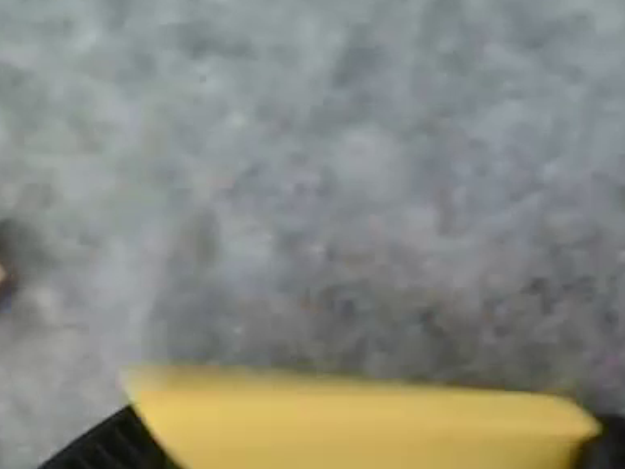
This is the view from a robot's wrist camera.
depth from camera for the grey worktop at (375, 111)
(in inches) It's 3.7 inches away.
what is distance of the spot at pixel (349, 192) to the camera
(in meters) Somewhere near 0.099 meters.
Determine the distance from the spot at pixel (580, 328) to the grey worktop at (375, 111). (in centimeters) Around 4.4 centimeters, point to point.
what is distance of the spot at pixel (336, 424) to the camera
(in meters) Around 0.105 meters.
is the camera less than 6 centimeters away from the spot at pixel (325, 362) No
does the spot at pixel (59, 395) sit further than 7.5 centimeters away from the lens Yes
